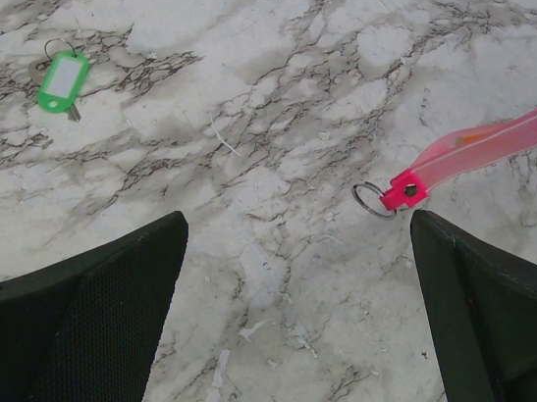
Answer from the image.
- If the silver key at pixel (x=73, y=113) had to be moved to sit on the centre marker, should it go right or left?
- Right
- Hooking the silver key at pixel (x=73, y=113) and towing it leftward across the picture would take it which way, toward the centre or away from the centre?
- Away from the centre
